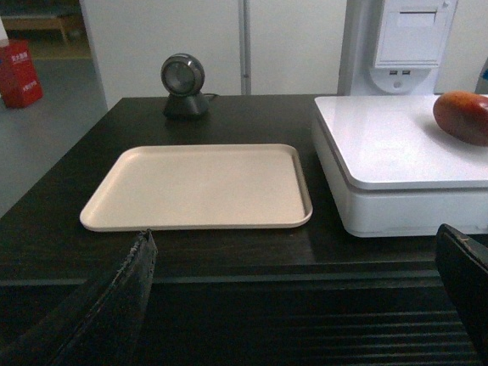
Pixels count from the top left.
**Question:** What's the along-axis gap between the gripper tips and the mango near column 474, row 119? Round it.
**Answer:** roughly 30 cm

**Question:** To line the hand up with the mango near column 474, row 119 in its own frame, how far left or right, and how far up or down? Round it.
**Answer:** right 24 cm and down 8 cm

